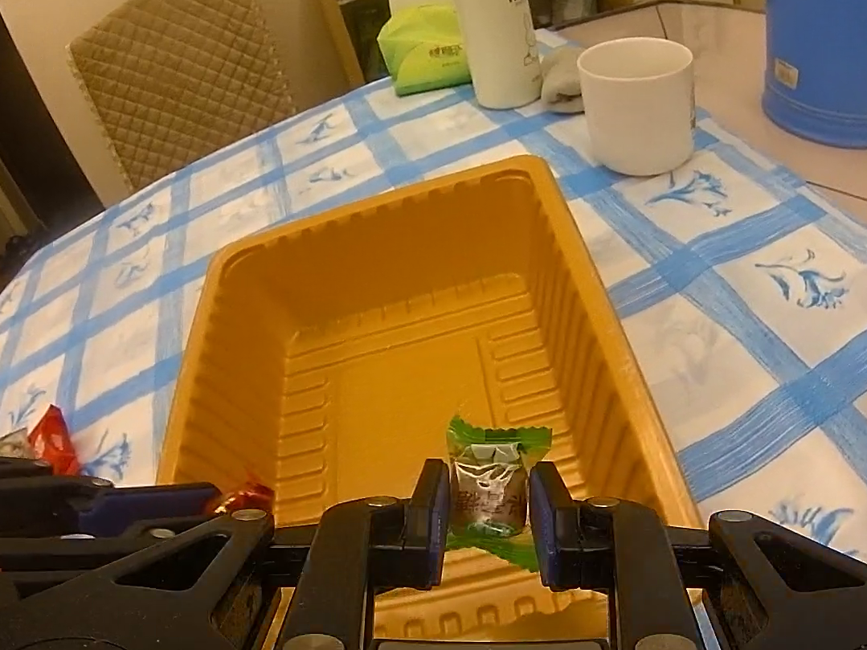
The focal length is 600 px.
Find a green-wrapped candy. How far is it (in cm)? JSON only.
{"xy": [495, 484], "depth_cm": 13.0}
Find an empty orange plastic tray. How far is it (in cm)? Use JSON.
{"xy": [202, 355], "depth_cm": 29.3}
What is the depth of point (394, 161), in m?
0.519
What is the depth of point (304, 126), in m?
0.641
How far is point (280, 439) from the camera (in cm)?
32.4
